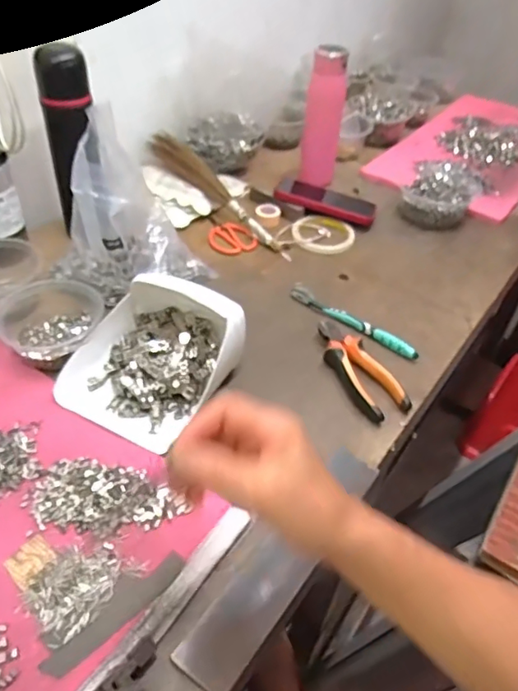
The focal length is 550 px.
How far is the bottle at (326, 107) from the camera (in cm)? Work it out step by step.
Edges: (333, 45), (313, 185)
True span across the view ≈ 24.1 cm
Span in pixels = √((333 − 313)² + (185 − 45)²) = 141 px
Distance from the camera = focal length × true span / span in pixels = 550 × 24.1 / 141 = 94.0 cm
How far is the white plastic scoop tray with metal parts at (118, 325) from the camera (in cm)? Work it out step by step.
Edges: (211, 289), (101, 426)
True span across the view ≈ 18.6 cm
Span in pixels = √((211 − 101)² + (426 − 289)²) = 176 px
Distance from the camera = focal length × true span / span in pixels = 550 × 18.6 / 176 = 58.1 cm
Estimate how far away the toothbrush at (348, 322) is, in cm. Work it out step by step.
Edges: (291, 289), (418, 357)
True span across the view ≈ 18.5 cm
Span in pixels = √((418 − 291)² + (357 − 289)²) = 144 px
Distance from the camera = focal length × true span / span in pixels = 550 × 18.5 / 144 = 70.7 cm
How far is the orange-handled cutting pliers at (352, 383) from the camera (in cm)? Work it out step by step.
Edges: (324, 321), (403, 413)
True span across the view ≈ 14.1 cm
Span in pixels = √((403 − 324)² + (413 − 321)²) = 121 px
Distance from the camera = focal length × true span / span in pixels = 550 × 14.1 / 121 = 64.1 cm
